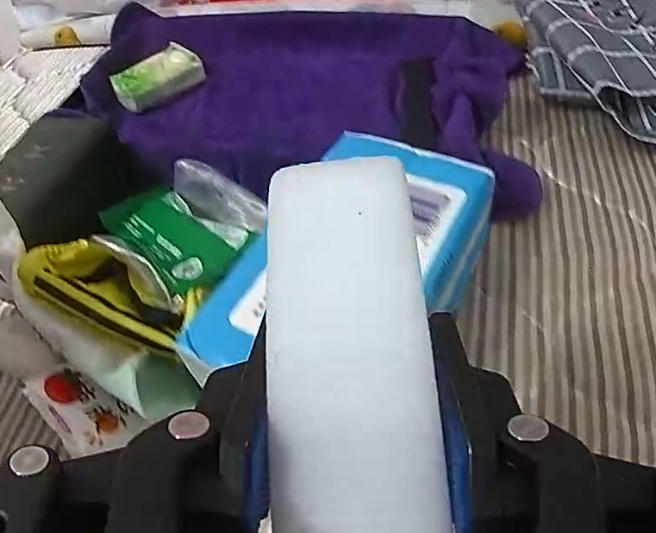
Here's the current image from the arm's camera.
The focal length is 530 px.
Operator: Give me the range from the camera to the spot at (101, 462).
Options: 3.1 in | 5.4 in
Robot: 3.1 in
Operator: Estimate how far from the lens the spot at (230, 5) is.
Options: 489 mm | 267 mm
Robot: 489 mm
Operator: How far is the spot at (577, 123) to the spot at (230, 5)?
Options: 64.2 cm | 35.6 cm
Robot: 35.6 cm
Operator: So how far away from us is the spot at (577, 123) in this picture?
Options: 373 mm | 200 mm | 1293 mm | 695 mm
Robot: 373 mm
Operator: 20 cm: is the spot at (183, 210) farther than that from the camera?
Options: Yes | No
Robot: Yes
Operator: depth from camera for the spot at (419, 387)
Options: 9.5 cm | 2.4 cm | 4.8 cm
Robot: 9.5 cm
